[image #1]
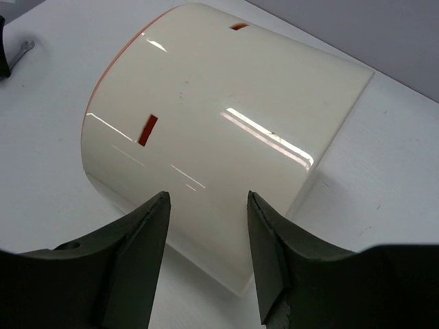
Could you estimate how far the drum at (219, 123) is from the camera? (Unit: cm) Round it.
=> 17 cm
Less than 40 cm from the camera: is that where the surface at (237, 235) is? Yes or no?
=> yes
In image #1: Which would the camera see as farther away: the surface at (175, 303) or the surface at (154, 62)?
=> the surface at (175, 303)
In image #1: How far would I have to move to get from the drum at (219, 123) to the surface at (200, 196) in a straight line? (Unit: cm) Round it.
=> 5 cm
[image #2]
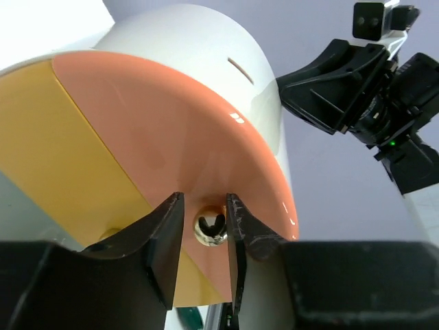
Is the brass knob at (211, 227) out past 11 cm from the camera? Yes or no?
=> yes
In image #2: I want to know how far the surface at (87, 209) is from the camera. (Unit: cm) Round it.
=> 17 cm
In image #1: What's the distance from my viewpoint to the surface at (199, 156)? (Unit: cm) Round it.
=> 17 cm
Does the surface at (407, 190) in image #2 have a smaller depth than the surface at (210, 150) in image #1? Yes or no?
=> no
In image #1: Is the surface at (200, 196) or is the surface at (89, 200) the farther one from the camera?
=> the surface at (89, 200)
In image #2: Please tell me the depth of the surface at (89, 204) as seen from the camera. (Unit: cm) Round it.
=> 17 cm
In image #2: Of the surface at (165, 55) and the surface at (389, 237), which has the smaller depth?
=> the surface at (165, 55)
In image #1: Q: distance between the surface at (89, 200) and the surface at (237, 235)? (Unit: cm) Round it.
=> 35 cm
